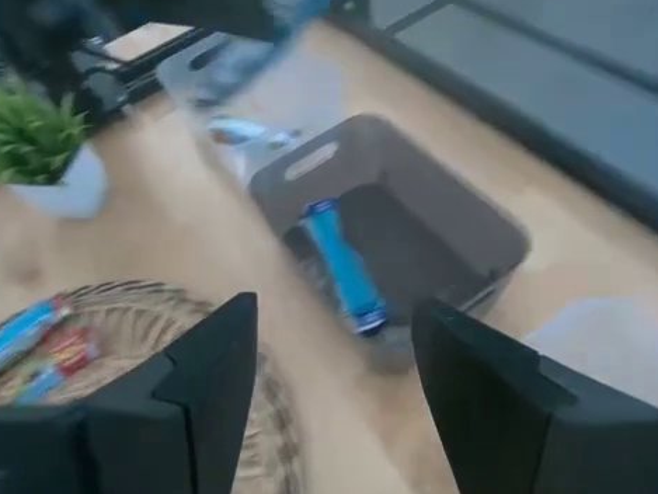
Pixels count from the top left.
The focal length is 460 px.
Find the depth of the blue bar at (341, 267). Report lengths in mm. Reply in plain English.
Relative to the camera, the blue bar at (341, 267) sits at a depth of 393 mm.

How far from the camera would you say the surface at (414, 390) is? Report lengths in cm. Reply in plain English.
The z-distance from the camera to the surface at (414, 390) is 35.1 cm.

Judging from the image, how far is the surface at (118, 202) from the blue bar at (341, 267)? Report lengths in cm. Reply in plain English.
The Euclidean distance from the surface at (118, 202) to the blue bar at (341, 267) measures 28.5 cm.

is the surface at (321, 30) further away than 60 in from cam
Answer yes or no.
no

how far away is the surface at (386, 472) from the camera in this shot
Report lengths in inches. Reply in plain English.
The camera sees the surface at (386, 472) at a depth of 12.6 in.

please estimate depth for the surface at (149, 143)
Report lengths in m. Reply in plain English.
The z-distance from the camera to the surface at (149, 143) is 0.558 m.

